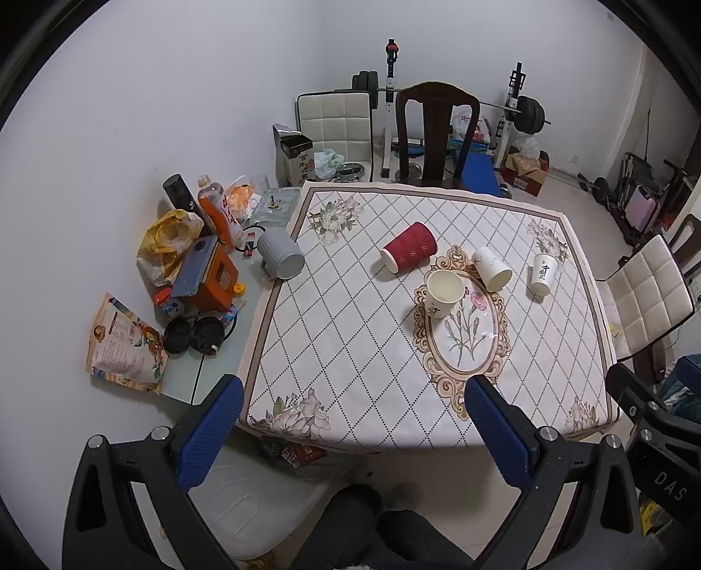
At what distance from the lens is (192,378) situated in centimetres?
50.3

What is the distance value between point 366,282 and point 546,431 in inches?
21.35

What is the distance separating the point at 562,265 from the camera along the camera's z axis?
59.3cm

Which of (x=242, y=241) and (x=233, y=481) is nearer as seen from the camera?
(x=233, y=481)

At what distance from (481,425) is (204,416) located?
106mm

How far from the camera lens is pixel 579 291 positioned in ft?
1.794

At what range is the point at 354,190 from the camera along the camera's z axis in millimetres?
777

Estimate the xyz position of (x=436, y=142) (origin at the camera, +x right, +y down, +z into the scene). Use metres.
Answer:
(0.425, -0.781, 1.151)

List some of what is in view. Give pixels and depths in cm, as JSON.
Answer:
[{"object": "orange box", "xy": [214, 280], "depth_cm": 52.2}, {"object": "red ribbed cup", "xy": [410, 252], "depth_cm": 56.2}, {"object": "white paper cup", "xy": [493, 268], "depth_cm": 52.4}, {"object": "grey mug", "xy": [281, 260], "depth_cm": 55.5}, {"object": "cream cup", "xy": [442, 293], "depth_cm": 49.1}]

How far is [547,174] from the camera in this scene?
2068mm

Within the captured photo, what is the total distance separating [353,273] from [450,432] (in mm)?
396

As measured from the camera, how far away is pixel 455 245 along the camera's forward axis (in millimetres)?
643

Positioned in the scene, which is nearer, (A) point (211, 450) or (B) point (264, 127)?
(A) point (211, 450)

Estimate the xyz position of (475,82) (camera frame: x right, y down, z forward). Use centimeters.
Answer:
(102.9, -179.4, 153.1)

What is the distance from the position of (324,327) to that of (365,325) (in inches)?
3.29

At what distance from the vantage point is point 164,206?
0.526 metres

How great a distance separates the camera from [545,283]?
0.509m

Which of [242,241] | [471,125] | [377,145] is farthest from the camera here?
[377,145]
